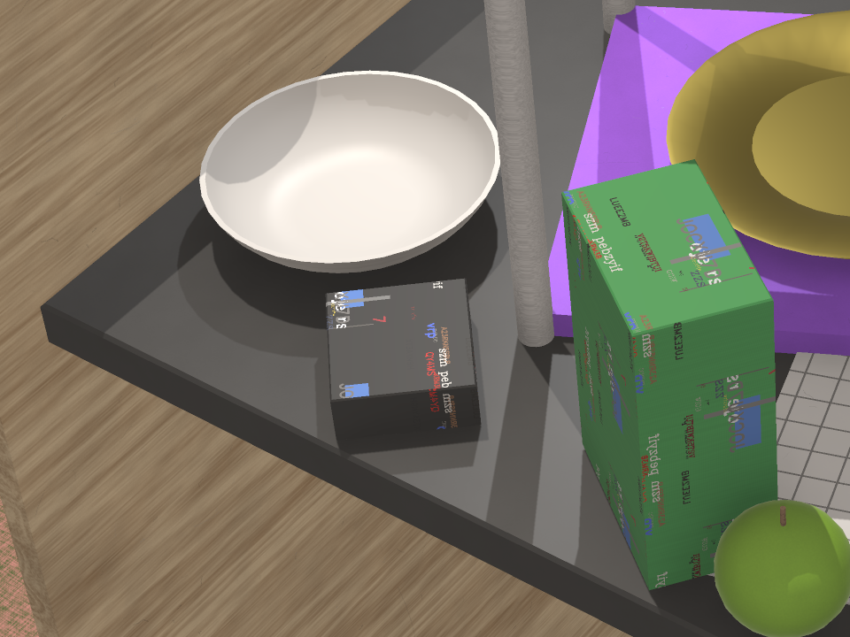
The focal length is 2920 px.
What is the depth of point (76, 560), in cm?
169.0
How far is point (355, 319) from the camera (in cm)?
143.0
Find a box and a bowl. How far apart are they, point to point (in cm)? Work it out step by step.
Box: at (670, 364), depth ≈ 122.6 cm
Bowl: at (351, 170), depth ≈ 155.3 cm
Gap across the image ≈ 17.3 cm
Depth gap = 155.3 - 122.6 = 32.7 cm
Distance = sqrt(gap across the image^2 + depth gap^2) = sqrt(17.3^2 + 32.7^2) = 37.0 cm
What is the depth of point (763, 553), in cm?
125.2
